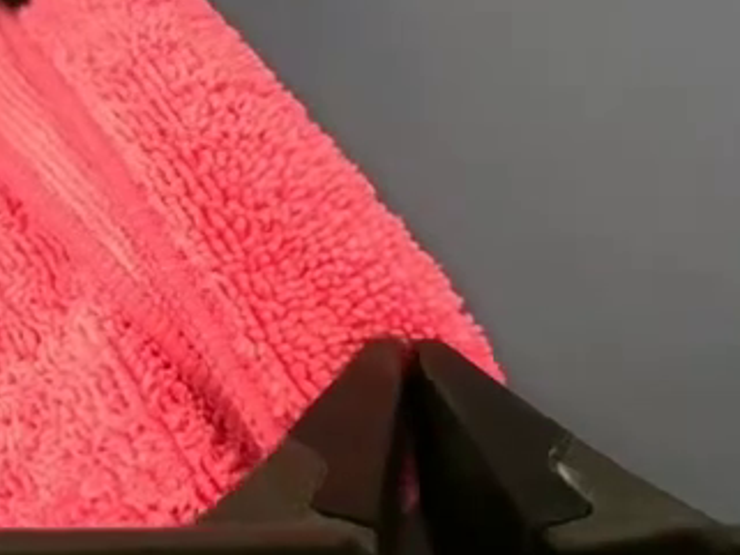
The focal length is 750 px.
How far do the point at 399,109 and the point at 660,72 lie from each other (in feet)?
0.143

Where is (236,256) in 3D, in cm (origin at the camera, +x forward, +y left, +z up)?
(12.3, 2.2, 0.4)

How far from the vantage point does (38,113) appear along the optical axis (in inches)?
5.46

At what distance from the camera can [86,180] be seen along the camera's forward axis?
13.2cm

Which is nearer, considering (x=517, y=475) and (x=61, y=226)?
(x=517, y=475)

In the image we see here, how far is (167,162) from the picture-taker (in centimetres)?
12.9

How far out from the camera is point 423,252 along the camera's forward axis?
0.121 meters

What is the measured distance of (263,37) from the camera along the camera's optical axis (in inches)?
5.58

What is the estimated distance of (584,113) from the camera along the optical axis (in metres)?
0.124

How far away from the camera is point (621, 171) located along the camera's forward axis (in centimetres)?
12.0

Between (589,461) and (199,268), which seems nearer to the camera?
(589,461)

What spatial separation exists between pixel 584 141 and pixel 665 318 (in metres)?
0.031

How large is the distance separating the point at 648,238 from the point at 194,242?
0.239ft

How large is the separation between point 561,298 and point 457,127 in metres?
0.034

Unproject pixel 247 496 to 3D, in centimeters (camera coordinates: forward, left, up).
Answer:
(6.4, 1.1, -1.9)

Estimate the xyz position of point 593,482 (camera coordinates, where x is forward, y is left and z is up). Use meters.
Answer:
(0.067, -0.019, -0.018)

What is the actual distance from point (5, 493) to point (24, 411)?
0.014m

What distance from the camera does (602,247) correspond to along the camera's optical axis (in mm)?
117

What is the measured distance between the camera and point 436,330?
0.384 feet

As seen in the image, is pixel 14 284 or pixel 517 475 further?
pixel 14 284
